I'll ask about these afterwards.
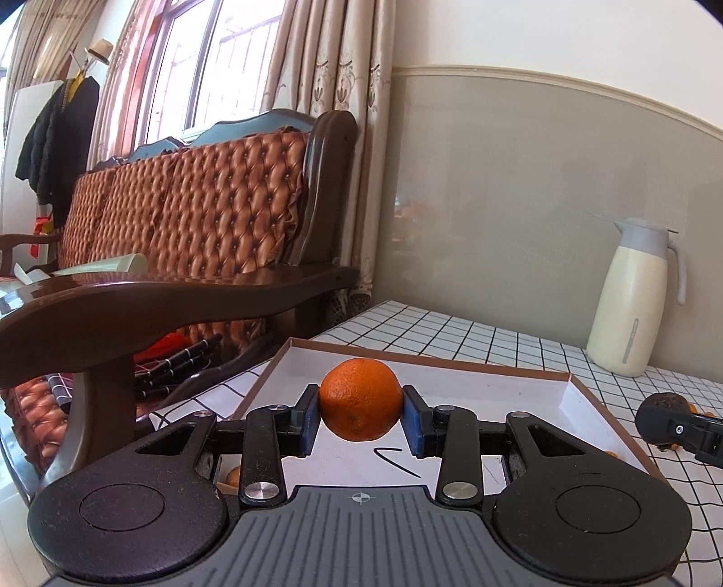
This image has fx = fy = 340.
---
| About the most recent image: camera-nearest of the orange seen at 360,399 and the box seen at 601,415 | the orange |
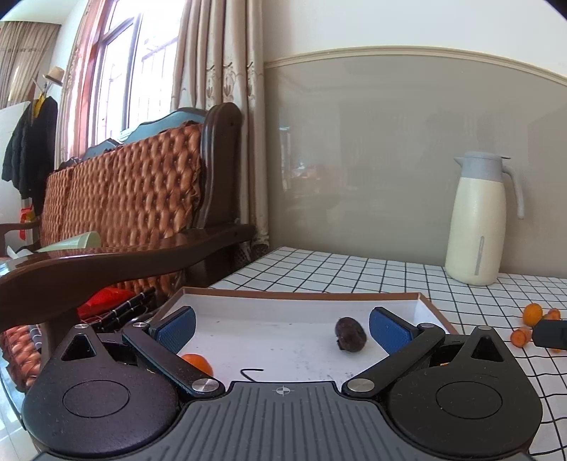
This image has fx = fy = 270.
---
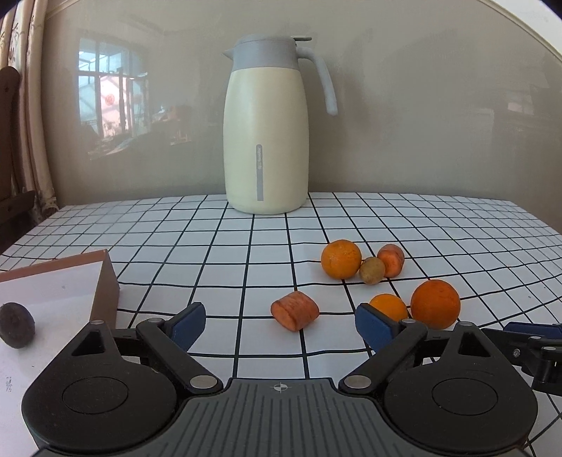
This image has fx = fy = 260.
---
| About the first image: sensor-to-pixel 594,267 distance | 21.7 in |
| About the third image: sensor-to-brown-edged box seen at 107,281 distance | 7.3 in |
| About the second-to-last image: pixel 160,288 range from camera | 24.4 in |
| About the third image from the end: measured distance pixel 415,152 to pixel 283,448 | 27.9 in |
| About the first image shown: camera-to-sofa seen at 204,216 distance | 27.3 in |
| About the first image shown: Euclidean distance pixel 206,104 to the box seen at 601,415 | 61.2 in |
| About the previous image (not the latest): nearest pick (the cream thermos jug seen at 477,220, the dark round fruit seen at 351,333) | the dark round fruit |
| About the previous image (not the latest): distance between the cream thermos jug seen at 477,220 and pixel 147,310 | 29.5 in |
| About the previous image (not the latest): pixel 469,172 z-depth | 16.5 in |
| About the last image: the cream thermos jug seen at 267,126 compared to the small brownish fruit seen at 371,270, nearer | the small brownish fruit |
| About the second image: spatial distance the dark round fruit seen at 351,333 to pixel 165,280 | 19.7 in |
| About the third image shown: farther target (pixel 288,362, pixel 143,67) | pixel 143,67 |
